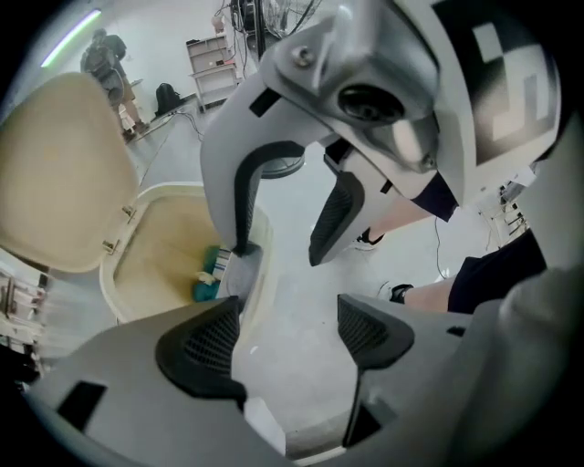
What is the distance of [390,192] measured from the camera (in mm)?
90

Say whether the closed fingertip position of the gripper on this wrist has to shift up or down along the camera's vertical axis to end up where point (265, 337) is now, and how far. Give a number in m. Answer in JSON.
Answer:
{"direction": "down", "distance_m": 0.304}

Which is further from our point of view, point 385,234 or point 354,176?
point 385,234

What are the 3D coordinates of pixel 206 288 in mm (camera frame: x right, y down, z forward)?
(-223, 156, 323)

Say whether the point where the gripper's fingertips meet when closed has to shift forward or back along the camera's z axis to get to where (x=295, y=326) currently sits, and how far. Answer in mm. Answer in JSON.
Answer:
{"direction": "forward", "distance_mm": 305}

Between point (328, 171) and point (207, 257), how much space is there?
2.442 feet

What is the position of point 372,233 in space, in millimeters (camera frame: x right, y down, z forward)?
(275, 10, 417)

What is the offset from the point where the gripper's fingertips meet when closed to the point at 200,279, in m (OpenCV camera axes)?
(-0.261, 0.085, 0.229)

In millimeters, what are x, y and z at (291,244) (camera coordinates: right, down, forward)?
(7, 57, 557)

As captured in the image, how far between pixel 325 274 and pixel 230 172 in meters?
0.501

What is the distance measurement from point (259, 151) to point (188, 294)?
41.3cm

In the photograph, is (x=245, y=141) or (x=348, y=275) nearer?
(x=245, y=141)

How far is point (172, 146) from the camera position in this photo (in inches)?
24.86

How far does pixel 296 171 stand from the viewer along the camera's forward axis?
749mm

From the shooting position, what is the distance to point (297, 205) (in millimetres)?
644

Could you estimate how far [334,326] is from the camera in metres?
0.411

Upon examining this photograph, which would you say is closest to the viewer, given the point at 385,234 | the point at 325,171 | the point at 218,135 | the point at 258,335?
the point at 218,135

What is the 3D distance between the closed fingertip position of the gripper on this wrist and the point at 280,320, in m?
0.405

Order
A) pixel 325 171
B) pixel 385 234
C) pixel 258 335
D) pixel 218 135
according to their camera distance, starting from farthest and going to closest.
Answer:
pixel 325 171 > pixel 385 234 > pixel 258 335 > pixel 218 135

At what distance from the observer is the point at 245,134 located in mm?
68

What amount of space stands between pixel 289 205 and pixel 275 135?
0.579 m

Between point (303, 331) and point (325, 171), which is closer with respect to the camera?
point (303, 331)

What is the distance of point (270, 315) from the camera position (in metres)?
0.431

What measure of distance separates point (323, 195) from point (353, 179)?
616mm

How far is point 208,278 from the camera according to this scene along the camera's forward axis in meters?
0.337

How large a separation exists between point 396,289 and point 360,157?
517 millimetres

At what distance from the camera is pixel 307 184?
0.707 m
